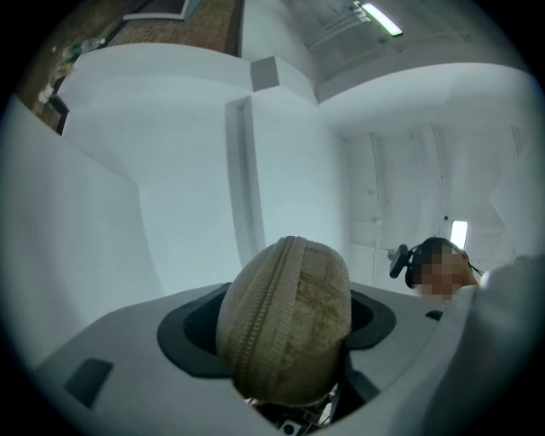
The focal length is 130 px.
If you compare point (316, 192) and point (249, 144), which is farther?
point (316, 192)

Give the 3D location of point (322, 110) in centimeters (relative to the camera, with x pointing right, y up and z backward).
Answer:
(47.0, 110.6, -106.3)

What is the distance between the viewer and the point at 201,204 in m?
0.751

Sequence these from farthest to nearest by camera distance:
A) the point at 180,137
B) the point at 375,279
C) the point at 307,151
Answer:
the point at 375,279 → the point at 307,151 → the point at 180,137

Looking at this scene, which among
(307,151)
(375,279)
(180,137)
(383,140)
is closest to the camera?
(180,137)

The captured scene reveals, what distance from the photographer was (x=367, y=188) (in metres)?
1.616

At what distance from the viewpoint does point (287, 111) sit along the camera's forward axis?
0.965 m

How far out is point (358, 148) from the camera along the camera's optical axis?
1598mm

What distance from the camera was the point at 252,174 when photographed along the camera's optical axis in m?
0.871

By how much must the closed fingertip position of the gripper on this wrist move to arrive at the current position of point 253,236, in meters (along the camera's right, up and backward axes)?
(-0.190, -0.096, -0.876)

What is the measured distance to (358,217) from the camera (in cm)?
176.4

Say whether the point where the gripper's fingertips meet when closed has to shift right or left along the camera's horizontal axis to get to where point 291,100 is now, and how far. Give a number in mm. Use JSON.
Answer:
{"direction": "right", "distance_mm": 115}

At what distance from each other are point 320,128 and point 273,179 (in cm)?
101.8

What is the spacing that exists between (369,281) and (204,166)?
2.572 meters

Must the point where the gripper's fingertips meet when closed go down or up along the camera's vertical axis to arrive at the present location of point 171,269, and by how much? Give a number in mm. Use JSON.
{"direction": "down", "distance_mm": 274}

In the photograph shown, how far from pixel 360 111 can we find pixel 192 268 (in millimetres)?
2117

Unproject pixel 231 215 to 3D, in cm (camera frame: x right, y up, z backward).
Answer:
(-32.1, 1.5, -87.9)

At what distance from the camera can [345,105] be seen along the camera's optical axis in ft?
3.144

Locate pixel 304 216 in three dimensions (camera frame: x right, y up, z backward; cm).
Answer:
(25.1, 0.4, -115.2)

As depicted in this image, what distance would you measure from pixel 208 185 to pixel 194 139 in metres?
0.328

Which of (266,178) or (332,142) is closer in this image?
(266,178)

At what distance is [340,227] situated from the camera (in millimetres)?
1642

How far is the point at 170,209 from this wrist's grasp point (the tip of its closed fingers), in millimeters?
834

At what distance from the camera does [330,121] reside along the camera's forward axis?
1.275m

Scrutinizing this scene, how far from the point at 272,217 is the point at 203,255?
1.802 ft

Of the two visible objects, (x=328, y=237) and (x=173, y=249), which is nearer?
(x=173, y=249)

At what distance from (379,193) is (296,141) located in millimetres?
1358
